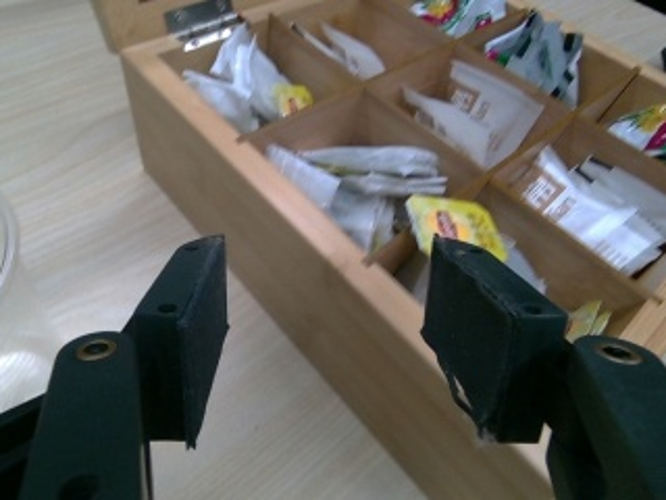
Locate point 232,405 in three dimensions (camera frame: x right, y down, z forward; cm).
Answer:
(-4.3, 6.6, 18.8)

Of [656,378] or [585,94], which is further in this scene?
[585,94]

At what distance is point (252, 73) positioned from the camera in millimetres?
203

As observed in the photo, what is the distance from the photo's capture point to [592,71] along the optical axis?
268mm

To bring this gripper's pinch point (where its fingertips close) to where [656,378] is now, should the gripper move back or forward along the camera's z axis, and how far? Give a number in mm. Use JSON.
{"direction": "back", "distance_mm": 48}

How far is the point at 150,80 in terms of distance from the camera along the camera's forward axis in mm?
188

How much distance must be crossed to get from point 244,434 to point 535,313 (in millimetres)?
143

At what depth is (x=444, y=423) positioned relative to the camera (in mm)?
145

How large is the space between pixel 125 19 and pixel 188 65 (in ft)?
0.107

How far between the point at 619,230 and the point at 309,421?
16.4cm

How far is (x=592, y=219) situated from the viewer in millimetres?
211

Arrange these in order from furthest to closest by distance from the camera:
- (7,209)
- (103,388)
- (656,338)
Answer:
1. (656,338)
2. (7,209)
3. (103,388)

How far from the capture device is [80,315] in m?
0.198

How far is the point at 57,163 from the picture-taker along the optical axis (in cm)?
24.7

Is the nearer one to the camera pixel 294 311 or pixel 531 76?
pixel 294 311

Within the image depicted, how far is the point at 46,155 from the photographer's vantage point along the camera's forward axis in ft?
0.819

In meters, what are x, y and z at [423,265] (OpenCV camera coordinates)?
(0.033, 0.006, 0.169)

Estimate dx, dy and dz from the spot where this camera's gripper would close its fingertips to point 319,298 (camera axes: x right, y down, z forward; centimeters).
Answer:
(-0.4, 1.0, 5.3)

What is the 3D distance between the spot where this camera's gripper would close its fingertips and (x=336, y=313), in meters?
0.051

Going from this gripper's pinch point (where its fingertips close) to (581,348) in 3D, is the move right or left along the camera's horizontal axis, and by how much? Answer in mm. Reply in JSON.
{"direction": "right", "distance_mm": 38}

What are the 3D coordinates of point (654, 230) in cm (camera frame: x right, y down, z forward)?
(14.2, -0.9, 21.4)

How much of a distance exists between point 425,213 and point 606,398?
10.3cm

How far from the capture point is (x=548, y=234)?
179 mm

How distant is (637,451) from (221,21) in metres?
0.236

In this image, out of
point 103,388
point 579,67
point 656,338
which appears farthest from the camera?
point 579,67

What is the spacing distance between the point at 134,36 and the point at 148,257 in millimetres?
105

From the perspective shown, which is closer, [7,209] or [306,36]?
[7,209]
